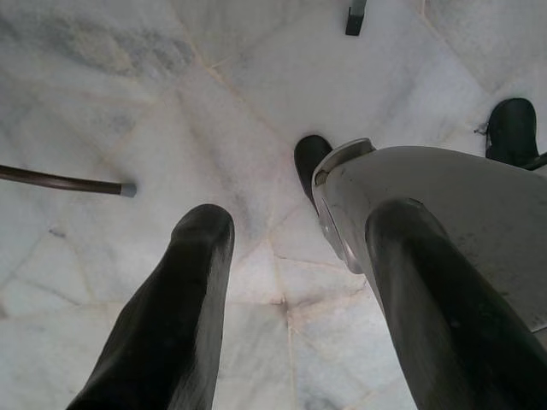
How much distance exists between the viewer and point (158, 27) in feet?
1.775

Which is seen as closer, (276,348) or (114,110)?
(114,110)

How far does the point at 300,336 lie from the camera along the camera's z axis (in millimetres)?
660

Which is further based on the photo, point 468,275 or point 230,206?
point 230,206

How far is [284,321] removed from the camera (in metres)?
0.654

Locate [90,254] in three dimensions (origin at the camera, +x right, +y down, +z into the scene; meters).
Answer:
(-0.357, 0.087, 0.647)

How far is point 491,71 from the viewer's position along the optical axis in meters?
0.538

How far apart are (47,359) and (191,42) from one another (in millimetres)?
696

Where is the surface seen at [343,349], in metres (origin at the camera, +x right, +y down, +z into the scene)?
(0.124, 0.270, 0.661)

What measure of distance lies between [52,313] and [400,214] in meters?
0.797

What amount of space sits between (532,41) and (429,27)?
0.514ft

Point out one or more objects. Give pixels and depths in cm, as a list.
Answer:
- marble floor (127,102): 57.2 cm

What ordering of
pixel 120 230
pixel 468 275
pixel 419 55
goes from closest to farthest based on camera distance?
pixel 468 275, pixel 419 55, pixel 120 230

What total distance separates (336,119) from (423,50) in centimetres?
16.8

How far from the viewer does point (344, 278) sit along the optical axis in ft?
2.055

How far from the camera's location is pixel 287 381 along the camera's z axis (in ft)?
2.251

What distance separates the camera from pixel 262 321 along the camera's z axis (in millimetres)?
657

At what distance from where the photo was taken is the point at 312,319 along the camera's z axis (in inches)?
25.56
